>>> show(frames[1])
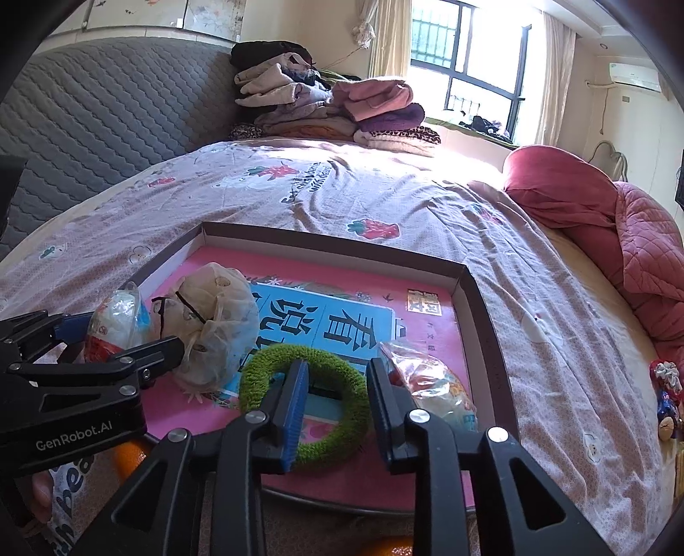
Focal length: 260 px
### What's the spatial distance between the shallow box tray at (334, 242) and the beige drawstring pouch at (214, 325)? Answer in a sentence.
From the shallow box tray at (334, 242) to the beige drawstring pouch at (214, 325) it is 15.7 cm.

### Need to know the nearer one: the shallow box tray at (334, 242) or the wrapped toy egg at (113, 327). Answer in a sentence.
Checking the shallow box tray at (334, 242) against the wrapped toy egg at (113, 327), the one with less depth is the wrapped toy egg.

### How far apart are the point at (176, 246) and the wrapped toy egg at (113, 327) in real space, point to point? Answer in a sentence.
The wrapped toy egg at (113, 327) lies at a distance from the point at (176, 246) of about 14.5 cm.

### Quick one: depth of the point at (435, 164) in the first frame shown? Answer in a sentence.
The point at (435, 164) in the first frame shown lies at roughly 75.5 cm from the camera.

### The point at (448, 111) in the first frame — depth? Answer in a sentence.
Looking through the camera, the point at (448, 111) in the first frame is about 216.7 cm away.

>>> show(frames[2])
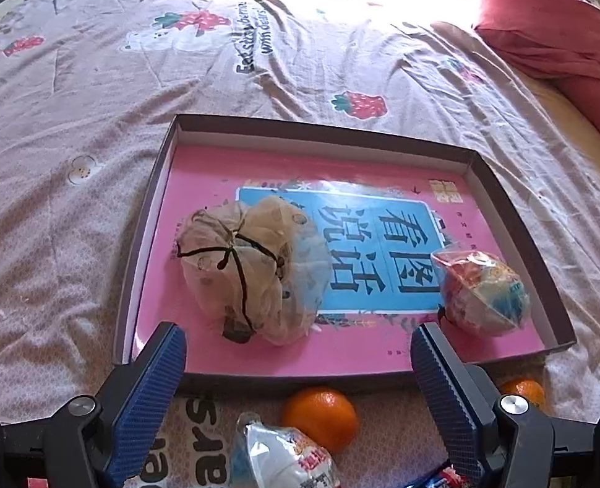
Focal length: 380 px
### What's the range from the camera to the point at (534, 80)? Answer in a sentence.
The camera is separated from the point at (534, 80) by 67.9 cm.

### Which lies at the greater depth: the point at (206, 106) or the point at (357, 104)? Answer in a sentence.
Of the point at (206, 106) and the point at (357, 104), the one sitting further away is the point at (357, 104).

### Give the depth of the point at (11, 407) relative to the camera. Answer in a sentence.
In camera coordinates, the point at (11, 407) has a depth of 15.8 cm.

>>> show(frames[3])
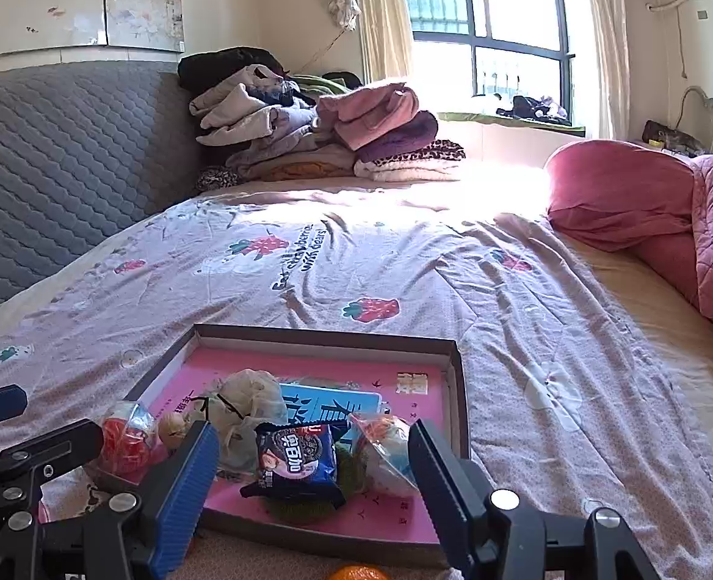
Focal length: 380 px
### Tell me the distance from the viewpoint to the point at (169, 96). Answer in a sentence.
From the viewpoint of this photo, the point at (169, 96) is 118.8 cm away.

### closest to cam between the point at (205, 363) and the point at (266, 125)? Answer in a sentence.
Measured from the camera, the closer of the point at (205, 363) and the point at (266, 125) is the point at (205, 363).

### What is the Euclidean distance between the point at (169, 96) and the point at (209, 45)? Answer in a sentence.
A straight line from the point at (169, 96) to the point at (209, 45) would be 89.7 cm long.

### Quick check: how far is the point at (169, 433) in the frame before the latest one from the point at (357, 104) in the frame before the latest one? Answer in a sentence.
From the point at (169, 433) in the frame before the latest one to the point at (357, 104) in the frame before the latest one it is 39.5 cm.

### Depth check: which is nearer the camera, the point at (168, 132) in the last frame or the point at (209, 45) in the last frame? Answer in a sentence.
Between the point at (209, 45) in the last frame and the point at (168, 132) in the last frame, the nearer to the camera turns out to be the point at (168, 132) in the last frame.

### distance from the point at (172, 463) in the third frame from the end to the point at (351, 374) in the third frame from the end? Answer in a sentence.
The vector from the point at (172, 463) in the third frame from the end to the point at (351, 374) in the third frame from the end has a length of 11.3 cm.

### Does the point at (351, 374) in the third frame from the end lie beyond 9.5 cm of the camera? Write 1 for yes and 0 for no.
1

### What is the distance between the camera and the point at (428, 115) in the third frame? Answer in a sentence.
The depth of the point at (428, 115) in the third frame is 116.9 cm.

